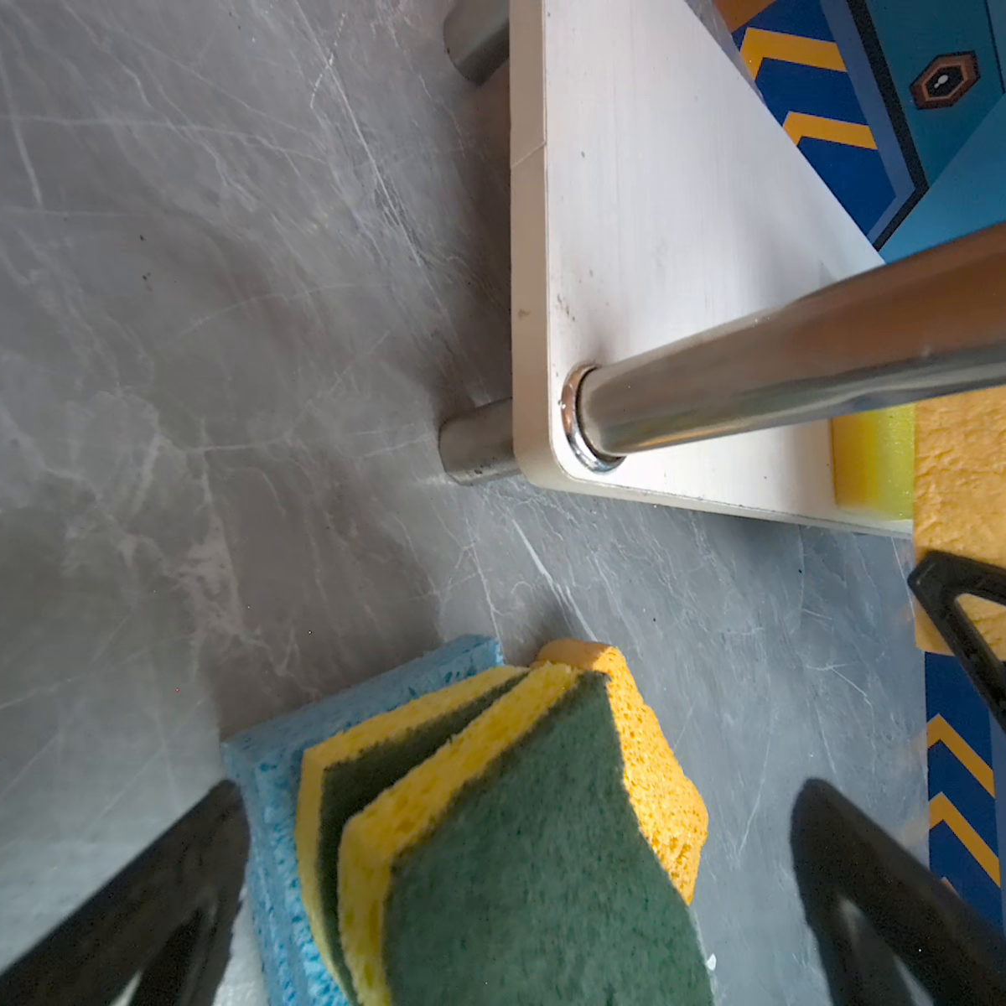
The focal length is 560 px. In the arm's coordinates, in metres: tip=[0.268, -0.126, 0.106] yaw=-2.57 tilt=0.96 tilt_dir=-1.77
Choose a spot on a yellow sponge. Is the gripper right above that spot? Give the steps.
Yellow sponge: at (976, 484)
Spot straight below the gripper: (430, 785)
Gap right in the picture ≈ 0.171 m
Gap up in the picture ≈ 0.067 m
Picture right, in the arm's axes = (cos(yaw), sin(yaw)) = (cos(-2.57), sin(-2.57)) = (-0.841, -0.541)
Picture up, in the arm's axes = (-sin(yaw), cos(yaw)) = (0.541, -0.841)
Move = gap right × picture right + gap up × picture up = 0.171 × (-0.841, -0.541) + 0.067 × (0.541, -0.841) = (-0.108, -0.149) m
Goal = tip + move = (0.268, -0.126) + (-0.108, -0.149) = (0.160, -0.275) m
Distance to move = √((-0.108)² + (-0.149)²) = 0.184 m
Lined up (within 0.02 m)? 0.184 ≥ 0.02, so no
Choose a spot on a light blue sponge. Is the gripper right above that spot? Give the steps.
Light blue sponge: at (261, 752)
Spot straight below the gripper: (430, 785)
Gap right in the picture ≈ -0.014 m
Gap up in the picture ≈ 0.001 m
Picture right, in the arm's axes = (cos(yaw), sin(yaw)) = (cos(-2.57), sin(-2.57)) = (-0.841, -0.541)
Picture up, in the arm's axes = (-sin(yaw), cos(yaw)) = (0.541, -0.841)
Move = gap right × picture right + gap up × picture up = -0.014 × (-0.841, -0.541) + 0.001 × (0.541, -0.841) = (0.012, 0.007) m
Goal = tip + move = (0.268, -0.126) + (0.012, 0.007) = (0.280, -0.119) m
Distance to move = √(0.012² + 0.007²) = 0.014 m
Lined up (within 0.02 m)? 0.014 < 0.02, so yes
